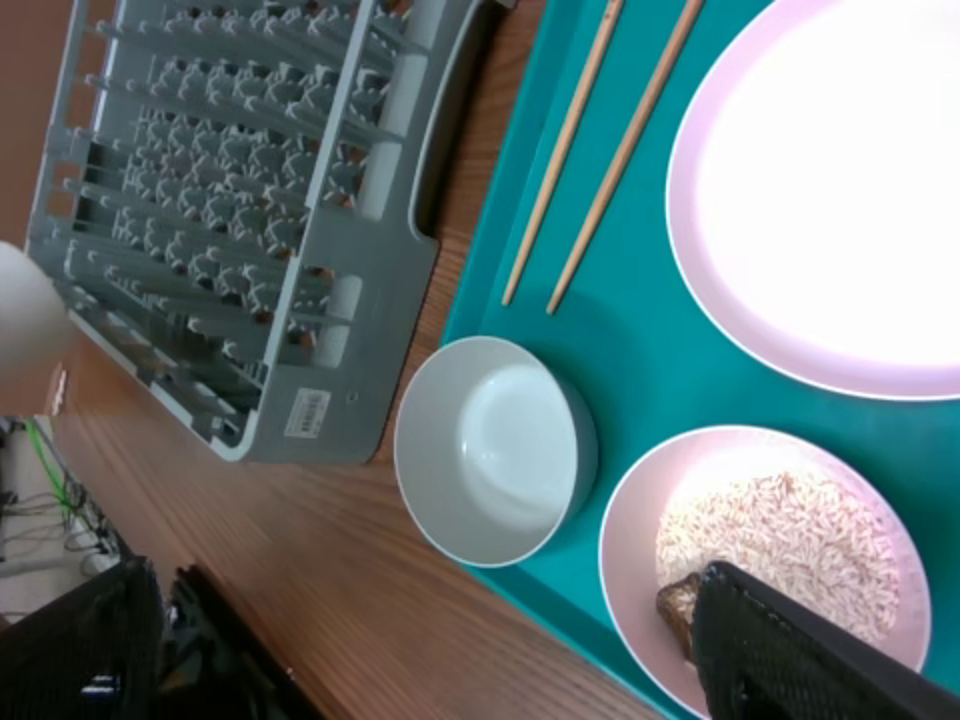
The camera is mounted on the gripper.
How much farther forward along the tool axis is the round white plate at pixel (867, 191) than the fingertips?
The remaining forward travel before the fingers are even with the round white plate at pixel (867, 191) is 20.3 centimetres.

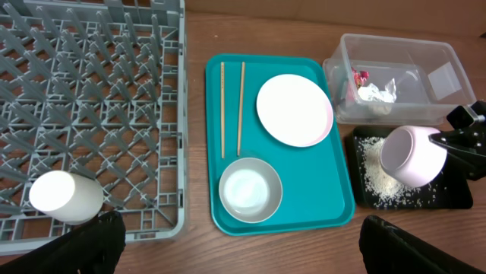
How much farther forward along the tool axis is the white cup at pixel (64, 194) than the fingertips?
The remaining forward travel before the fingers are even with the white cup at pixel (64, 194) is 19.5 centimetres.

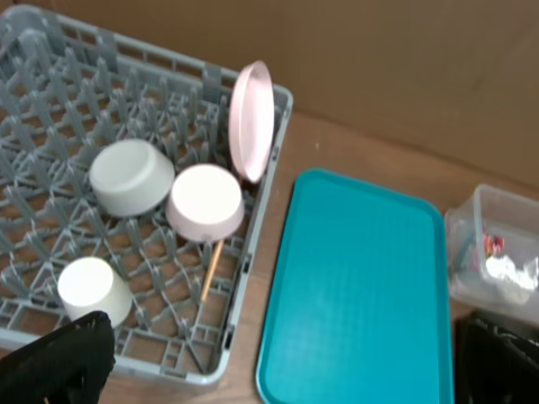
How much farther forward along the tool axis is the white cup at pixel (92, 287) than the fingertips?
The remaining forward travel before the fingers are even with the white cup at pixel (92, 287) is 24.7 centimetres.

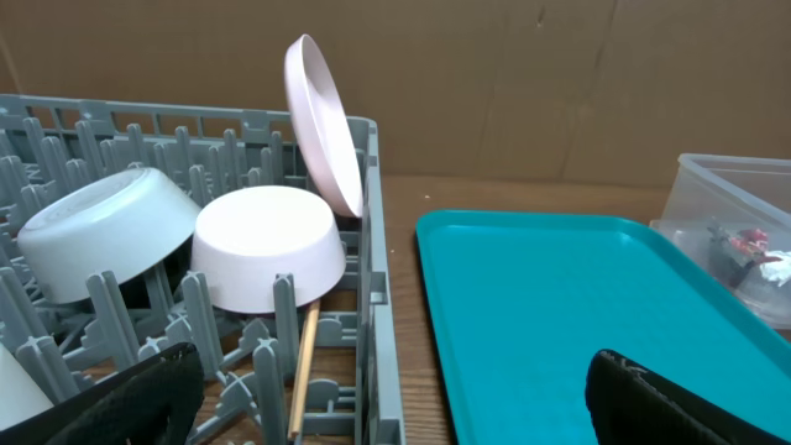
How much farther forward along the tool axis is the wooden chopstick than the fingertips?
The remaining forward travel before the fingers are even with the wooden chopstick is 15.6 centimetres.

